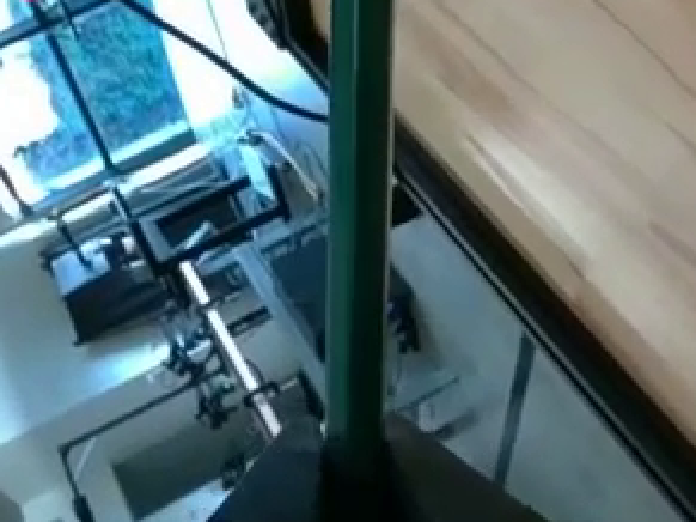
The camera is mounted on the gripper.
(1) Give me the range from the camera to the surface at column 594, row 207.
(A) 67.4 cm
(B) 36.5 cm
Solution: B
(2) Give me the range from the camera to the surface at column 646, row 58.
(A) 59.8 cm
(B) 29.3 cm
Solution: B
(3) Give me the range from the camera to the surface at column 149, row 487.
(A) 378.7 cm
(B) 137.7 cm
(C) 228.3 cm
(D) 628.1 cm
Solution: A
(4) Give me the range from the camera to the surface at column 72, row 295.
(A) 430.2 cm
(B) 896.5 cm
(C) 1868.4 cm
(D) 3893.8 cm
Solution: A
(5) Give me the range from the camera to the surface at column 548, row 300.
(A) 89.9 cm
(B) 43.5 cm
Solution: B
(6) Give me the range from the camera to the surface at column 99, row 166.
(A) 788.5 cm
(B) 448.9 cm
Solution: B
